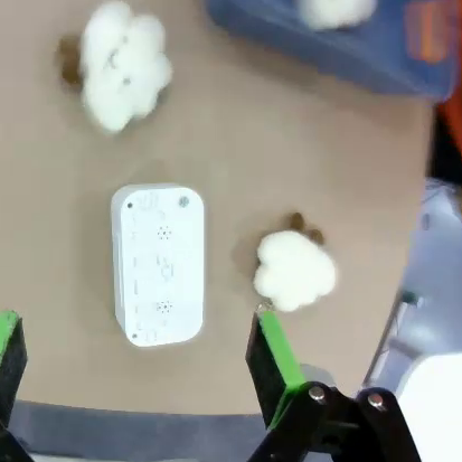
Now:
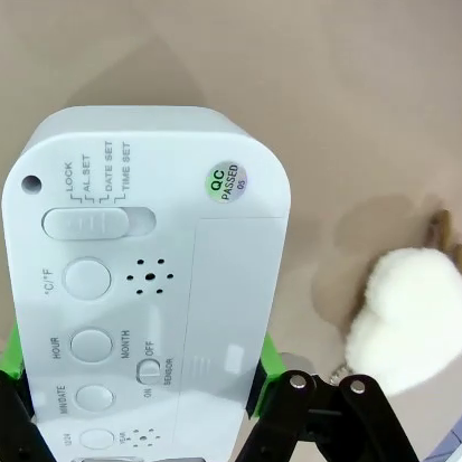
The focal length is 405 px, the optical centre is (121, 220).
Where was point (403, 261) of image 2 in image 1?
[273, 237]
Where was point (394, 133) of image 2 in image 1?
[260, 181]
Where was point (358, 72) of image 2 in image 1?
[238, 158]
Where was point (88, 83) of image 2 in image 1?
[129, 176]
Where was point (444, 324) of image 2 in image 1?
[305, 266]
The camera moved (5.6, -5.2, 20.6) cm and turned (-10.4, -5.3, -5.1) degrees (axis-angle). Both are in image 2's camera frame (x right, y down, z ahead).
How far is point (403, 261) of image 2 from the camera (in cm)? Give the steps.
In image 1: (273, 237)
Lens distortion: too large to triangulate
Estimated depth ~ 14.8 cm
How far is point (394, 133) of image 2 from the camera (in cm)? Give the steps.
In image 1: (260, 181)
Lens distortion: too large to triangulate
Estimated depth ~ 14.5 cm
